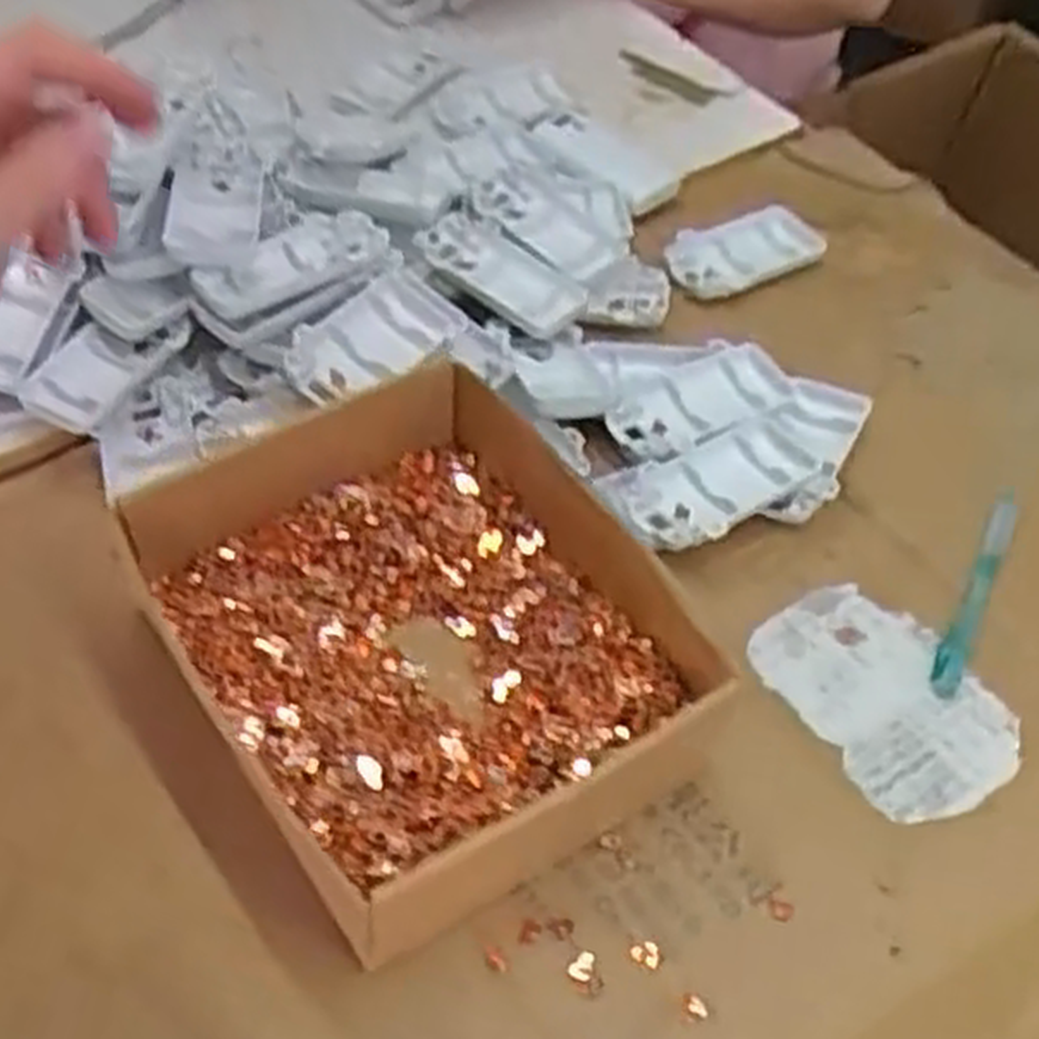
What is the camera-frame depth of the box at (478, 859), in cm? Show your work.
Edges: (297, 419), (569, 857)
True span parallel to the image plane ~ 22.2 cm
Span in pixels = sqrt((569 - 297)**2 + (857 - 419)**2) = 516 px
Focal length ~ 1270 px
Depth = focal length * true span / span in pixels = 1270 * 22.2 / 516 = 54.6 cm
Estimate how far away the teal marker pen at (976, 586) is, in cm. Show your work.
Edges: (1013, 499), (936, 695)
True span parallel to the image plane ~ 9.9 cm
Span in pixels = sqrt((1013 - 936)**2 + (695 - 499)**2) = 211 px
Depth = focal length * true span / span in pixels = 1270 * 9.9 / 211 = 59.6 cm
